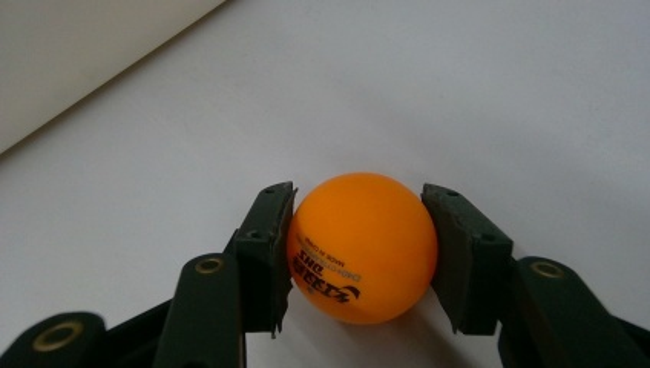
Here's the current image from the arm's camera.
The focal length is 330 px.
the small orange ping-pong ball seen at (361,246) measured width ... 1.3 in
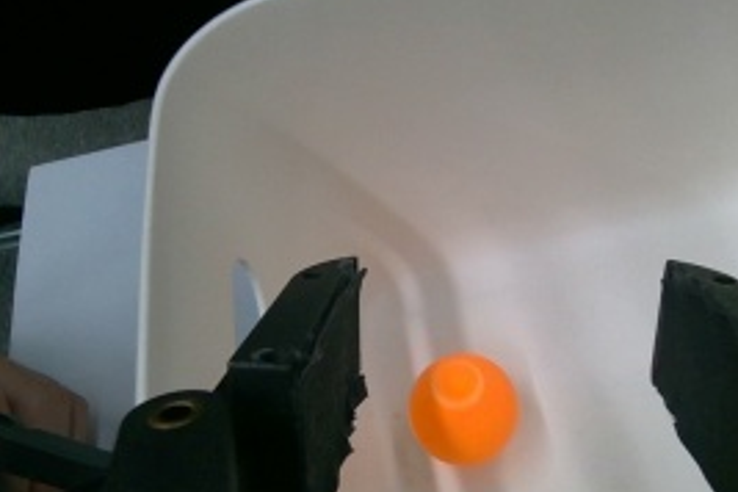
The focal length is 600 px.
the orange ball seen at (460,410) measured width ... 1.6 in
